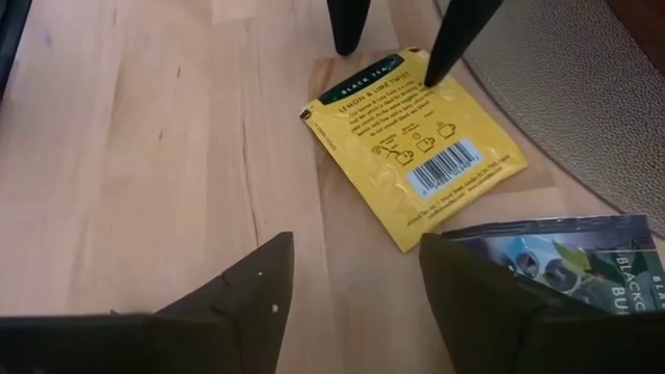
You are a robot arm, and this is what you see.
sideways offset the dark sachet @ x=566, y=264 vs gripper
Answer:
For the dark sachet @ x=566, y=264: 7.2 cm to the right.
